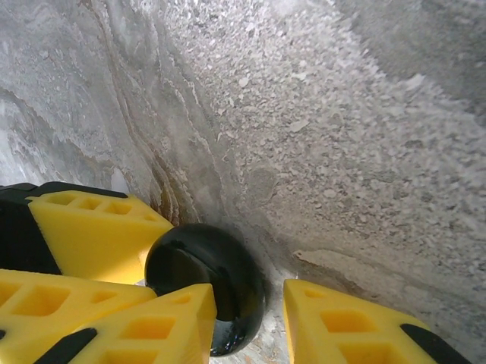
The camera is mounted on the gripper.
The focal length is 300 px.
Relative to my fingers, the case seen at (200,277) is on my left.
